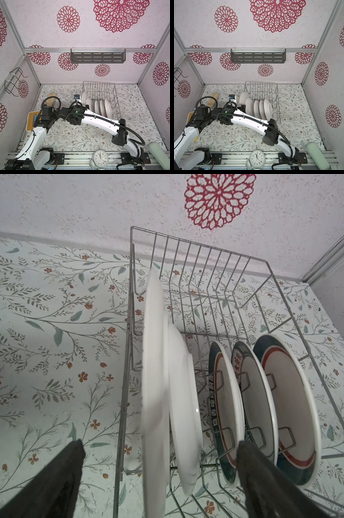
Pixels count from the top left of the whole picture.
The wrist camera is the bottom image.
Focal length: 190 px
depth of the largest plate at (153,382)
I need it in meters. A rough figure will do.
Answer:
0.13 meters from the camera.
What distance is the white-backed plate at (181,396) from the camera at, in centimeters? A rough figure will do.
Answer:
The depth is 18 centimeters.
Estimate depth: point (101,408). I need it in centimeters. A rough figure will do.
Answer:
31 centimeters, roughly.
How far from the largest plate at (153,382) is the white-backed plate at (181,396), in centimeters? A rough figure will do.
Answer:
roughly 6 centimeters
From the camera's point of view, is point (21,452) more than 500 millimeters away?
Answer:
no
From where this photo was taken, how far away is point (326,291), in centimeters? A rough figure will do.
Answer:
70 centimeters or so.
